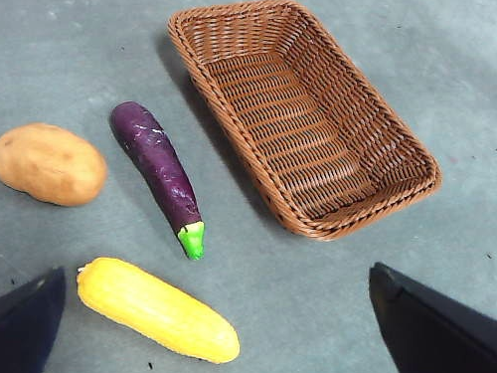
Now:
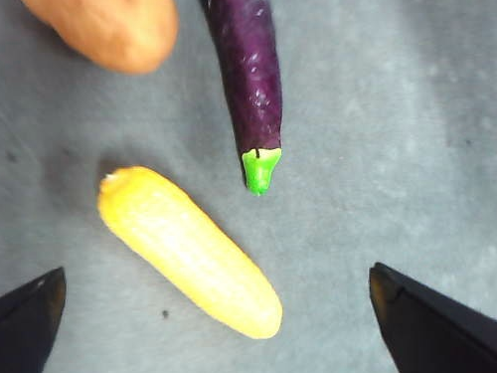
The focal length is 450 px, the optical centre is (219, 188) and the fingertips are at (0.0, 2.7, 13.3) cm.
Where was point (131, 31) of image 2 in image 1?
[72, 173]
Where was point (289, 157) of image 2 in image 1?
[217, 229]
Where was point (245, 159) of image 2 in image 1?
[180, 237]
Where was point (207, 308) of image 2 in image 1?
[177, 346]
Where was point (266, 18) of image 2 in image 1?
[165, 143]
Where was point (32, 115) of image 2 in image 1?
[22, 251]
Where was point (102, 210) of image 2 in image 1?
[80, 293]
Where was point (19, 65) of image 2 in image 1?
[8, 221]
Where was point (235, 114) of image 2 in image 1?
[164, 210]
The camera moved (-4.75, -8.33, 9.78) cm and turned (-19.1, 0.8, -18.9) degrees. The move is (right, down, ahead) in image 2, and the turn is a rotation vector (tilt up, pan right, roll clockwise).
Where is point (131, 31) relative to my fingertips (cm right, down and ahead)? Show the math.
In image 1: (72, 173)
Lens distortion: small
Corrected for the turn = (72, 173) rotated by (19.1, -0.8, 18.9) degrees = (92, -37)
Shift in y = -37 - 31 = -68 px
Pixels from centre = -37 - 188 = -225 px
Depth = (focal length · move down - pixels from centre · move ahead) / shift = (450 · (-8.33) - (-225) · 9.78) / (-68) = (-3748.5 - (-2200.5)) / (-68) = -1548 / (-68) = 22.8 cm
Right of the camera = (x - centre x) · depth / focal length = (131 - 219) · 22.8 / 450 = -4.5 cm
Down from the camera = (y - centre y) · depth / focal length = (31 - 188) · 22.8 / 450 = -8.0 cm
Offset = (right, down, depth) - fingertips = (-4.5, -8.0, 22.8) - (0.0, 2.7, 13.3) = (-4.5, -10.7, 9.5) cm
Between the fingers? no
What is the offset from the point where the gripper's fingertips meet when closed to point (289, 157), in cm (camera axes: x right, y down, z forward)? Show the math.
In image 1: (217, 229)
Lens distortion: small
Corrected for the turn = (217, 229) rotated by (19.1, -0.8, 18.9) degrees = (222, 75)
Shift in y = 75 - 157 = -82 px
Pixels from centre = 75 - 188 = -113 px
Depth = (focal length · move down - pixels from centre · move ahead) / shift = (450 · (-8.33) - (-113) · 9.78) / (-82) = (-3748.5 - (-1105.14)) / (-82) = -2643.36 / (-82) = 32.2 cm
Right of the camera = (x - centre x) · depth / focal length = (289 - 219) · 32.2 / 450 = 5.0 cm
Down from the camera = (y - centre y) · depth / focal length = (157 - 188) · 32.2 / 450 = -2.2 cm
Offset = (right, down, depth) - fingertips = (5.0, -2.2, 32.2) - (0.0, 2.7, 13.3) = (5.0, -4.9, 18.9) cm
Between the fingers? no
